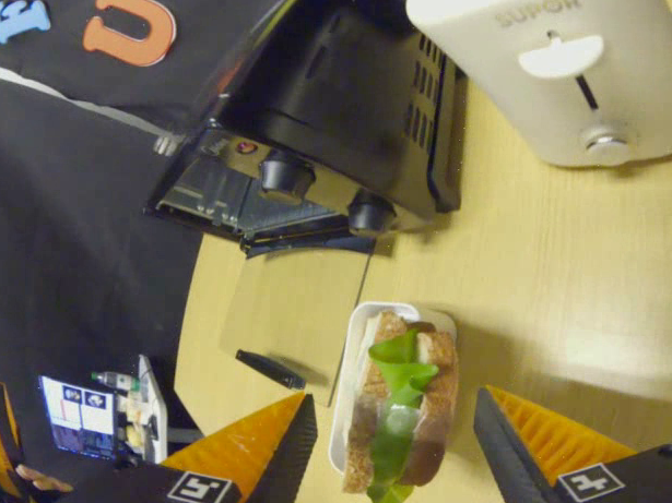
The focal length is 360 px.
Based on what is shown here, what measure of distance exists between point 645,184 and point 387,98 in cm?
18.4

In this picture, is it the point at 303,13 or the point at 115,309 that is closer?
the point at 303,13

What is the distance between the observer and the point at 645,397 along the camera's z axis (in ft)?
0.39

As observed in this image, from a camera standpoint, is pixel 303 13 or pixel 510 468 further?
pixel 303 13

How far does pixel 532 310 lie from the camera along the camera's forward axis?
19.4cm

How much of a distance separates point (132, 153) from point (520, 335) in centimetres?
129.0

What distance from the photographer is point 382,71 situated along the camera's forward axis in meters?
0.22

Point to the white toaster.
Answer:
(555, 38)

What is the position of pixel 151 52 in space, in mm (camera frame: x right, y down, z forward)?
(-476, -552, 645)

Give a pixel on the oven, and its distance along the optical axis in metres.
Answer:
(320,121), 0.184 metres

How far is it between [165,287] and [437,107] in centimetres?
128.9

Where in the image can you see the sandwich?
(399, 410)

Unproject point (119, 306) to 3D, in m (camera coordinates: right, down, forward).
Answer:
(-0.858, 0.233, 1.176)

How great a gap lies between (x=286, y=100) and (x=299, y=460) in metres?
0.19

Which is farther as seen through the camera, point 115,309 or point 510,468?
point 115,309

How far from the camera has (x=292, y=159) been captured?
182 mm

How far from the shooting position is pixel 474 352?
0.711 ft

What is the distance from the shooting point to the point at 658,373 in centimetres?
11.7

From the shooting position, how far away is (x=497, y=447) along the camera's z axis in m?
0.09

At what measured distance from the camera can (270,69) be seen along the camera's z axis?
165 mm
